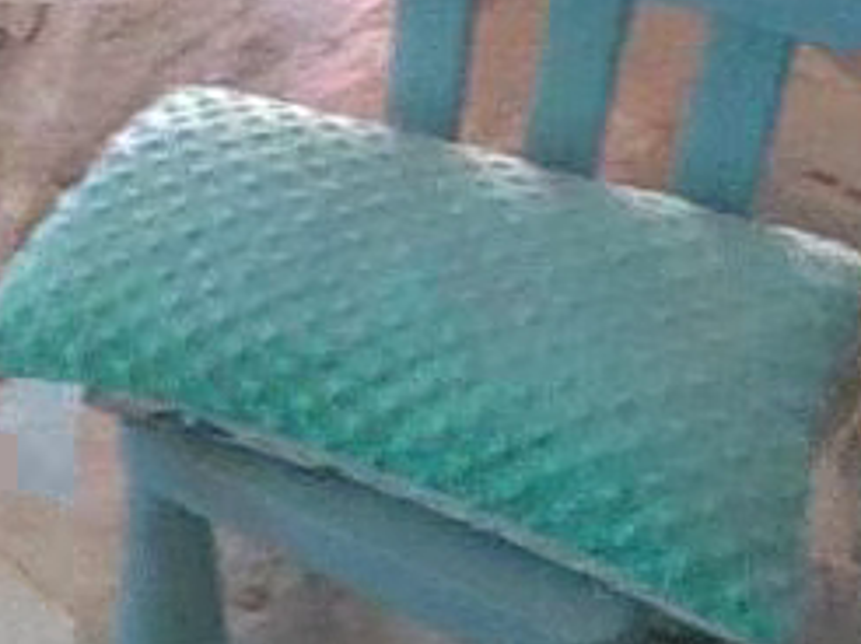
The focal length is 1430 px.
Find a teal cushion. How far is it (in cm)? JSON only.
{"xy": [589, 369], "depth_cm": 66.7}
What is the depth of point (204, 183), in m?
0.78
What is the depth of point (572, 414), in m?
0.65
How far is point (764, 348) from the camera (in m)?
0.68
